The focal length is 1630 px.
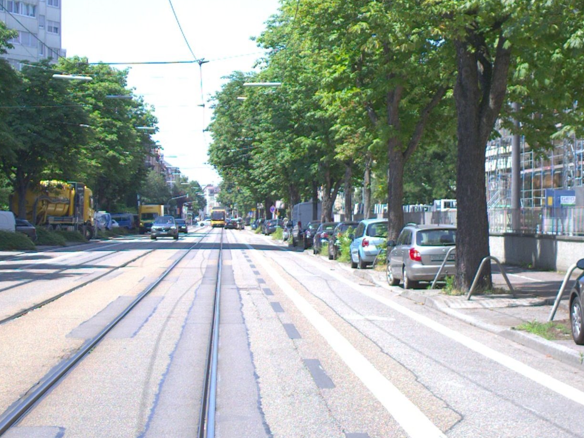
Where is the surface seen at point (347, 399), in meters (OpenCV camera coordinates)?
(0.46, 1.48, 13.44)

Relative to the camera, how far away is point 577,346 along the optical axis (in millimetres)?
19460

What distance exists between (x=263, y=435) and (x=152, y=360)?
5.92 meters

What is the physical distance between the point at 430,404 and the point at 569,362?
214 inches

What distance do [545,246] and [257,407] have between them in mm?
34546

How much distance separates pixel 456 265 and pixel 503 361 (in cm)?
1847

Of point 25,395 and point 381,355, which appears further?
point 381,355

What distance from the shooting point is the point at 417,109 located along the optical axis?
4710cm

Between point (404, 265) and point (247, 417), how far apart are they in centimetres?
2771

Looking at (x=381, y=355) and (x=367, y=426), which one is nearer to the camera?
(x=367, y=426)

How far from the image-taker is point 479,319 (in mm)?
26326

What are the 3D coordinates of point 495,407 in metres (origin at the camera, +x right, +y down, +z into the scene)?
(1.67, 1.54, 13.47)

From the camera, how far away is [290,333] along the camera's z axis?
21068 mm

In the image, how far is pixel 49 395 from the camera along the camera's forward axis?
1373 centimetres

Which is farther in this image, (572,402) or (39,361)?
(39,361)

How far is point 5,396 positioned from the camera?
1347 centimetres

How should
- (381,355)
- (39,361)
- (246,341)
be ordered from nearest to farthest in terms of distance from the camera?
(39,361) → (381,355) → (246,341)

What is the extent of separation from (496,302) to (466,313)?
2030mm

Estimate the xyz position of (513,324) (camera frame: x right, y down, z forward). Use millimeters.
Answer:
(3369, 1591, 24874)

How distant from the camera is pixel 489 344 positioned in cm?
2061

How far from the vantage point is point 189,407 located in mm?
12788

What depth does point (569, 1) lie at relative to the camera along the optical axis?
19.2 m

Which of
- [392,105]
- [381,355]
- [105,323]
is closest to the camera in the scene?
[381,355]
